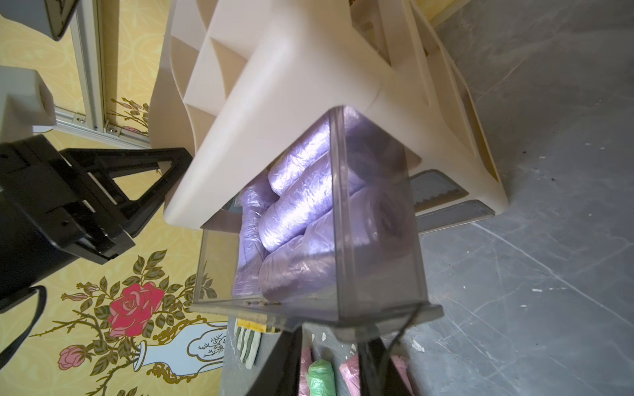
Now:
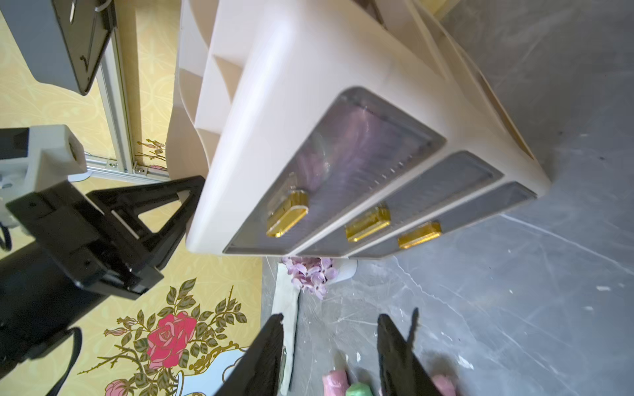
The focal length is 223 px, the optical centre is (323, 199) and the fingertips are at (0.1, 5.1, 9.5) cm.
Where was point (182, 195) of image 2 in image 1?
[163, 165]
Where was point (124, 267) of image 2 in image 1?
[99, 231]
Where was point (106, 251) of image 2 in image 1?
[78, 213]
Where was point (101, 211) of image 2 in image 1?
[76, 172]
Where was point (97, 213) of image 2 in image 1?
[73, 173]
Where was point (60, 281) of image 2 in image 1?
[26, 237]
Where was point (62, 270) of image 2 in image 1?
[36, 227]
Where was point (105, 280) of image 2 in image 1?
[79, 242]
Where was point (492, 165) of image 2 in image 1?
[459, 184]
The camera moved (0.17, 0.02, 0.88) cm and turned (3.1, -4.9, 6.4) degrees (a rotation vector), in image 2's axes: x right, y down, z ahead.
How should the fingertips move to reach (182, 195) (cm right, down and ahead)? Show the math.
Same point in image 1: (163, 165)
Lens distortion: small
Corrected for the turn = (163, 165) rotated by (-3.1, 4.9, -6.4) degrees = (189, 195)
Disparity in x = 189 - 182 = 7 px, too small to triangulate
Depth by eye ≈ 19.4 cm
Right of the camera = (x - centre x) · depth / focal length = (182 - 323) · 19.4 / 223 = -12.3 cm
Down from the camera = (y - centre y) · depth / focal length = (195 - 199) · 19.4 / 223 = -0.3 cm
From the fingertips = (right, down, depth) - fingertips = (-12.3, -0.3, 19.4) - (0.1, 5.1, 9.5) = (-12.4, -5.4, 9.9) cm
Is that point where the fingertips would close? no
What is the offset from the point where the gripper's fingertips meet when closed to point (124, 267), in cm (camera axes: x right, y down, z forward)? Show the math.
Same point in image 1: (99, 231)
Lens distortion: small
Corrected for the turn = (99, 231) rotated by (-3.1, 4.9, -6.4) degrees = (137, 263)
Disparity in x = 137 - 124 = 13 px
Pixels from centre = 137 - 323 = -186 px
Depth = (focal length · move right - pixels from centre · move ahead) / disparity = (223 · 0.17 - (-186) · 0.88) / 13 = (37.91 - (-163.68)) / 13 = 201.59 / 13 = 15.5 cm
Right of the camera ≈ -13.9 cm
Down from the camera ≈ 4.4 cm
From the fingertips = (right, down, depth) - fingertips = (-13.9, 4.4, 15.5) - (0.1, 5.1, 9.5) = (-14.0, -0.7, 6.0) cm
Is that point where the fingertips would close? no
